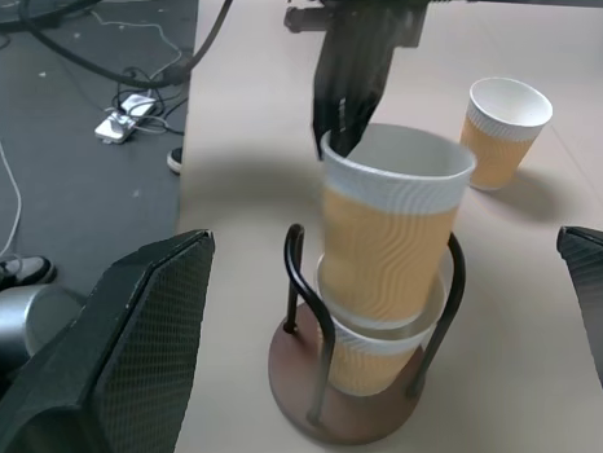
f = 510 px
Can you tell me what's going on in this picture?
A dark gripper is holding a tan and white paper cup just above another cup in a holder with a round brown base, on a pale table.
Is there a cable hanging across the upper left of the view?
Yes, there is.
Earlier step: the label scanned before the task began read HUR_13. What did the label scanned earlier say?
The label scanned earlier read HUR_13.
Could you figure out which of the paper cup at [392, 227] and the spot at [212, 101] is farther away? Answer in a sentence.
Of the paper cup at [392, 227] and the spot at [212, 101], the more distant from the viewpoint is the spot at [212, 101].
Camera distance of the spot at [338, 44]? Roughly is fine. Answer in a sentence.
From where the picture was taken, the spot at [338, 44] is about 9 inches away.
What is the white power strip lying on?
The grey floor
